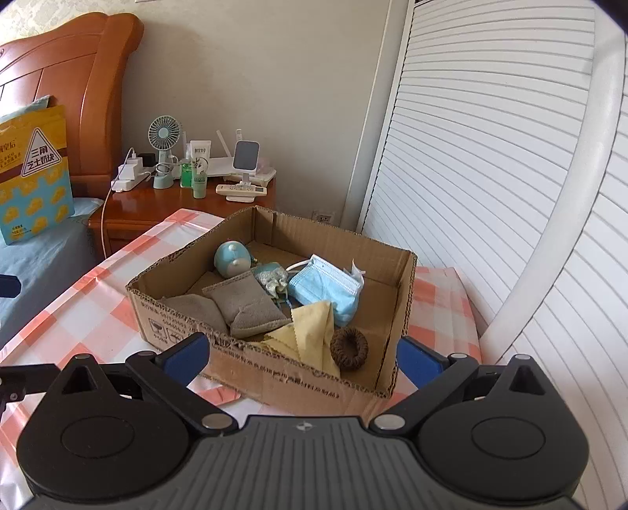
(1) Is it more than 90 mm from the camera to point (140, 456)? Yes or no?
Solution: no
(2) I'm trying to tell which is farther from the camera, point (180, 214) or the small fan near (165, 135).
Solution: The small fan near (165, 135) is deeper.
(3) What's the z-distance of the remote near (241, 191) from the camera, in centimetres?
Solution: About 73.9 cm.
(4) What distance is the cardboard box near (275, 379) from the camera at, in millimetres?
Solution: Approximately 220 mm.
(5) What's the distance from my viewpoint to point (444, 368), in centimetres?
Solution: Somewhere near 9.0 cm.
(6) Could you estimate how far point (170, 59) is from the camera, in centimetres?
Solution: The depth is 70.5 cm.
